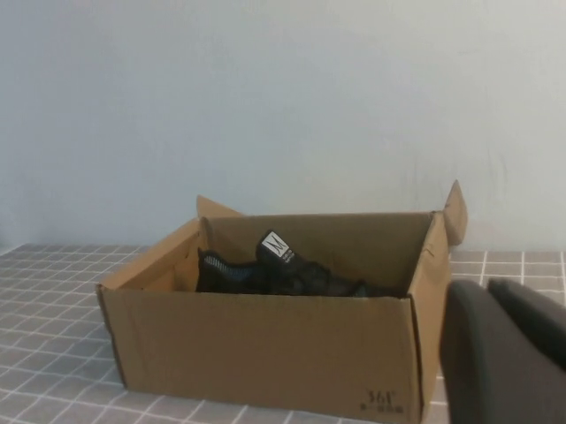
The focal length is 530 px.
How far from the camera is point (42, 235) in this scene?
3.672 ft

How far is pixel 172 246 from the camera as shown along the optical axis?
2.159 feet

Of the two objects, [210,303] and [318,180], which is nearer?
[210,303]

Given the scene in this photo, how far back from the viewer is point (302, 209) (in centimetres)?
87.1

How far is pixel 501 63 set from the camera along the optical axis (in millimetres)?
680

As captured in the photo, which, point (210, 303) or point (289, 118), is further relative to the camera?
point (289, 118)

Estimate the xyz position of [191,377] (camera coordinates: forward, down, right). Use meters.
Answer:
(0.542, 0.162, -0.085)

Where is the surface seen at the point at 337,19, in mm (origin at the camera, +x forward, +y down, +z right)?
(732, -271, 85)

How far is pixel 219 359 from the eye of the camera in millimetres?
518

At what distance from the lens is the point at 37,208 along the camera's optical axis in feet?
3.58

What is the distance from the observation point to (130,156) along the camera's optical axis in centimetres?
95.5

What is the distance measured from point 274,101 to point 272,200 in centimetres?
16.8

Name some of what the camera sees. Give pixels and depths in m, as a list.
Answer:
- box (266, 349): 0.491 m
- shoe (275, 269): 0.608 m
- pale wall (283, 106): 0.811 m

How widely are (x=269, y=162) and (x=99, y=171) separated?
345mm

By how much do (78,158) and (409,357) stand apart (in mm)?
771

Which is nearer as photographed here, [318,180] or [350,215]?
[350,215]

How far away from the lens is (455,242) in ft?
2.50

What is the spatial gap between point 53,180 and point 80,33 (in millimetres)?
298
